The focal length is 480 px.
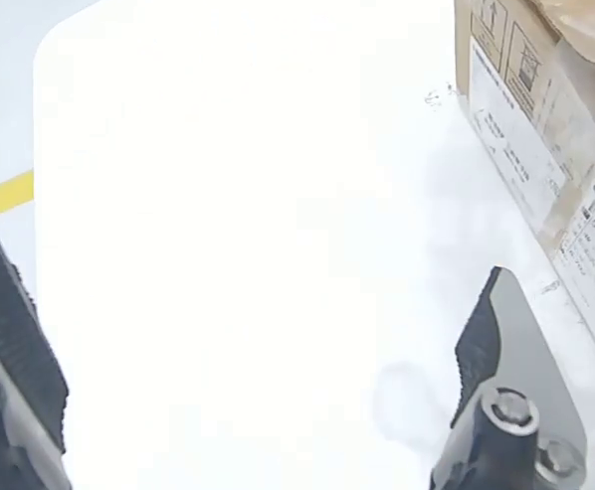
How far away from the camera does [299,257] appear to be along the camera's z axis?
1.242 ft

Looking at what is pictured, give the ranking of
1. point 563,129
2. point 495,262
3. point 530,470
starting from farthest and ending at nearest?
point 495,262, point 563,129, point 530,470

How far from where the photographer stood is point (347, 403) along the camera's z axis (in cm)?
34.1

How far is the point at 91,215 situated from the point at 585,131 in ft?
1.326

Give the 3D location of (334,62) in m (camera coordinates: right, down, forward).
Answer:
(0.032, -0.158, 0.415)

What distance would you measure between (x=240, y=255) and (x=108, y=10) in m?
0.347

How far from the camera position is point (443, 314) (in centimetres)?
33.9

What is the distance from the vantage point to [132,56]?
487 mm

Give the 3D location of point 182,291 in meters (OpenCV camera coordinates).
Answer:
(-0.098, 0.040, 0.400)

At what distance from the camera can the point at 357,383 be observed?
34.3 centimetres

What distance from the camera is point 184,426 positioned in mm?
368

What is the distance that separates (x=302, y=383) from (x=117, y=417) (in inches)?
6.49

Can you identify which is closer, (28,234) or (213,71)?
(213,71)

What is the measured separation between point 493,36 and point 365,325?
200mm

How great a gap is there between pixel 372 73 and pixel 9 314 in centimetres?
36.6

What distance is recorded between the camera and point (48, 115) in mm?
504

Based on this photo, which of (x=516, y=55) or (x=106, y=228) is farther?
(x=106, y=228)

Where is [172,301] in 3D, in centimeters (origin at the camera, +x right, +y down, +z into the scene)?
(-10.7, 4.9, 40.0)

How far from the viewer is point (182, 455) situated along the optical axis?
14.26 inches

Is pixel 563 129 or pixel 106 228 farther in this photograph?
pixel 106 228

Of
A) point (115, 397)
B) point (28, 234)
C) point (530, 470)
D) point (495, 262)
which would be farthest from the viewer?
point (28, 234)

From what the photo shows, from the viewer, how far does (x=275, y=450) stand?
0.346 metres

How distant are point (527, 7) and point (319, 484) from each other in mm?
305
